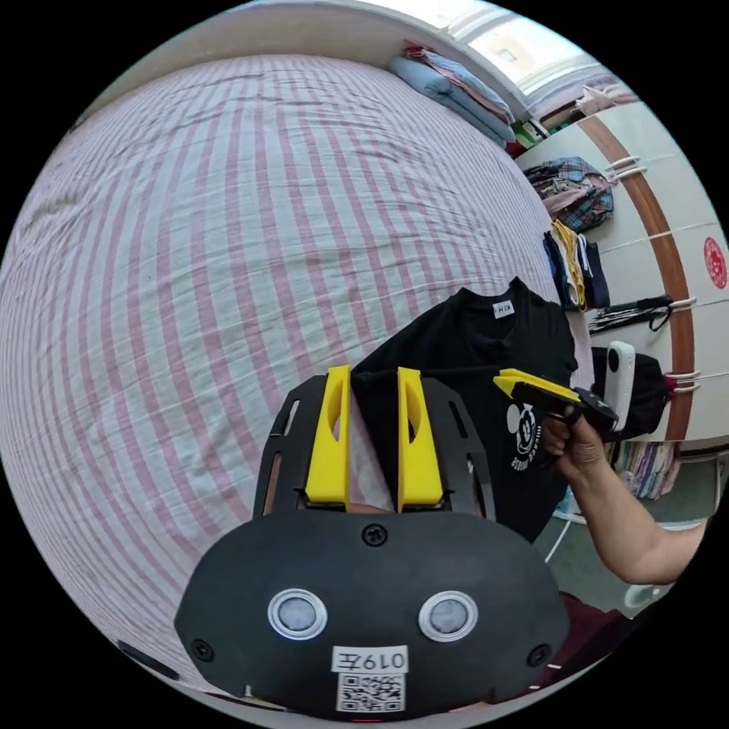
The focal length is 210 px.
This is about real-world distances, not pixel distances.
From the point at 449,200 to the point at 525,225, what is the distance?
0.354m

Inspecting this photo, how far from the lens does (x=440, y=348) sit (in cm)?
22.1

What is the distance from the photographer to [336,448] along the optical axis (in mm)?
76

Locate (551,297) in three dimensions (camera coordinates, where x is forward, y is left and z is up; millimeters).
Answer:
(432, -499, 193)

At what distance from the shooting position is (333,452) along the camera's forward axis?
75 millimetres

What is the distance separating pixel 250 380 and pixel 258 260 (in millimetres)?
100

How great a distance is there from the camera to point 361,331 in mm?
198

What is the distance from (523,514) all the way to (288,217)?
61.2 centimetres

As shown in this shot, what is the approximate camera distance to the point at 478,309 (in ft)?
0.840

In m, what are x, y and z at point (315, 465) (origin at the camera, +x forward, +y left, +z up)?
(0.070, 0.018, -0.034)

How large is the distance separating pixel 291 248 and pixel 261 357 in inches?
3.93

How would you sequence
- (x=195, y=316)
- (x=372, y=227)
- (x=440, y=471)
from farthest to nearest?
(x=372, y=227) > (x=195, y=316) > (x=440, y=471)

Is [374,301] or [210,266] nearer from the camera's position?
[210,266]

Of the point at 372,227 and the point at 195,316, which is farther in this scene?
the point at 372,227

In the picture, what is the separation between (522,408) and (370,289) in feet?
1.002

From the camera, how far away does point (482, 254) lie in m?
0.279

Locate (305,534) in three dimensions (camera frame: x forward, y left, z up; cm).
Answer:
(4.5, 1.6, -4.4)

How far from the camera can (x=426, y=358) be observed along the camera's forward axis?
214 millimetres

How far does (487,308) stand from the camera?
0.265 meters

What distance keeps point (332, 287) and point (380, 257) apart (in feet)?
0.215

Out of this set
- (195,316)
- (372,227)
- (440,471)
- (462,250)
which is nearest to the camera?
(440,471)

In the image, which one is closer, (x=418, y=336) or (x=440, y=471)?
(x=440, y=471)

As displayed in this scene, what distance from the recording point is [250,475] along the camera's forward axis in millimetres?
142
